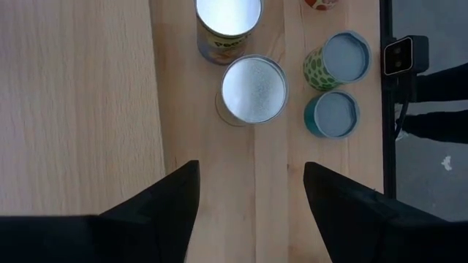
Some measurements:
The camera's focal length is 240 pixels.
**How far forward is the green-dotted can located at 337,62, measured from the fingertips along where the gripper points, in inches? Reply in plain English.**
To be level with the green-dotted can located at 337,62, the gripper must still advance 8.1 in.

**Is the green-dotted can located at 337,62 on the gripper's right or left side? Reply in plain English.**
Horizontally, the green-dotted can located at 337,62 is offset from the gripper to the right.

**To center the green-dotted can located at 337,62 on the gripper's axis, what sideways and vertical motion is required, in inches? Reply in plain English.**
To center the green-dotted can located at 337,62 on the tool axis, the gripper moves 4.5 in right and 1.5 in up.

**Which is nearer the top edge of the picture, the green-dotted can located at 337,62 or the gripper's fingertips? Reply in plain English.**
The green-dotted can located at 337,62 is nearer the top of the picture than the gripper's fingertips.

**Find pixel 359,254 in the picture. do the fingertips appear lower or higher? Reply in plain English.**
The fingertips are higher in the picture.

